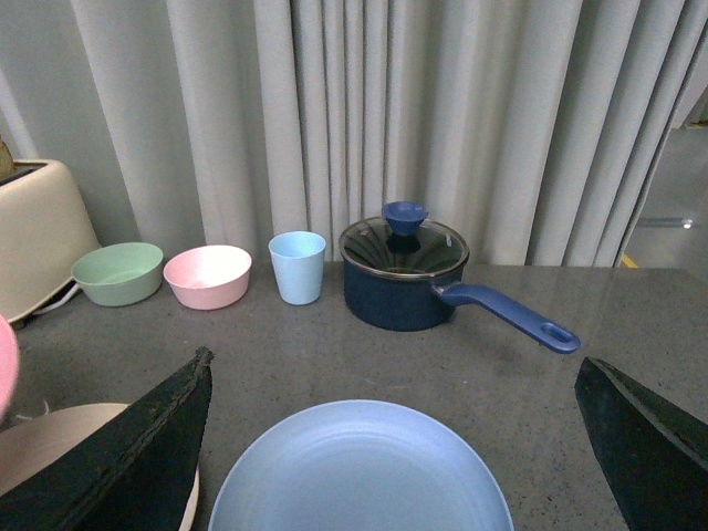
Is it true that the part of the beige-cream plate at pixel (35, 443) is anywhere but the right half of the image?
Answer:
yes
Swinging the camera right or left: which one points it more away from the beige-cream plate at pixel (35, 443)?
Answer:
right
